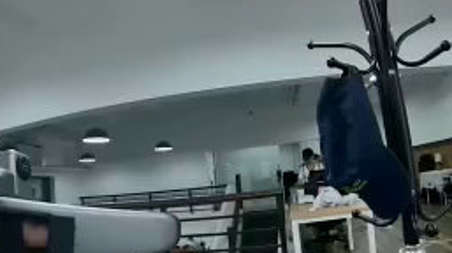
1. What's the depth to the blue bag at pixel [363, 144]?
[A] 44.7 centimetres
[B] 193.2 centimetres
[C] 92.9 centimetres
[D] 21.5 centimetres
A
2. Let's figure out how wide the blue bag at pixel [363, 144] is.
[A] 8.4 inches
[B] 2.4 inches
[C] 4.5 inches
C
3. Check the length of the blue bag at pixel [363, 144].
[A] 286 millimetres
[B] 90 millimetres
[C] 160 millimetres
A
